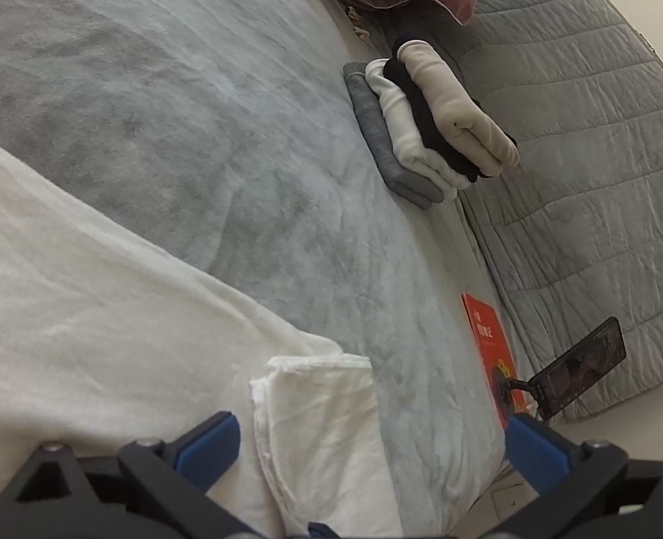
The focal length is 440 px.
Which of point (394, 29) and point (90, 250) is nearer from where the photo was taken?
point (90, 250)

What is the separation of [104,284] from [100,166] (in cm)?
5.2

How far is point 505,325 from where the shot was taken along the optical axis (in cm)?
72.1

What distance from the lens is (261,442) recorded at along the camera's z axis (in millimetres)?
159

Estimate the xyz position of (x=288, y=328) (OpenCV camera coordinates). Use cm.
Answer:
(-2.1, 2.8, 20.9)

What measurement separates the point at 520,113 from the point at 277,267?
0.805 m

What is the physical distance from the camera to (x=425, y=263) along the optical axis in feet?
1.625

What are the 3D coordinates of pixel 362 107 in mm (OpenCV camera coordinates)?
(37, -215, 552)

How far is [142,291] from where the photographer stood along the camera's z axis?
14.8cm

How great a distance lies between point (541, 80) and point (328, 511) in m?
0.990

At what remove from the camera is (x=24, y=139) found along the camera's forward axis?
125mm

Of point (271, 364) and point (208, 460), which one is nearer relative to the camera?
point (208, 460)

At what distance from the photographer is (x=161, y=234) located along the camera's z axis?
17.0 centimetres

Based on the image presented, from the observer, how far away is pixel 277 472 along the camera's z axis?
6.08 inches

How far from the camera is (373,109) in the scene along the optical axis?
0.549 m

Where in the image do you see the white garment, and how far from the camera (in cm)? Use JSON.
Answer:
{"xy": [317, 428], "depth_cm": 18.3}

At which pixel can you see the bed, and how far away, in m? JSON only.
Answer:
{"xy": [153, 93], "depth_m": 0.201}

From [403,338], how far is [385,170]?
259 mm

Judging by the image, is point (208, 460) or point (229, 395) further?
point (229, 395)
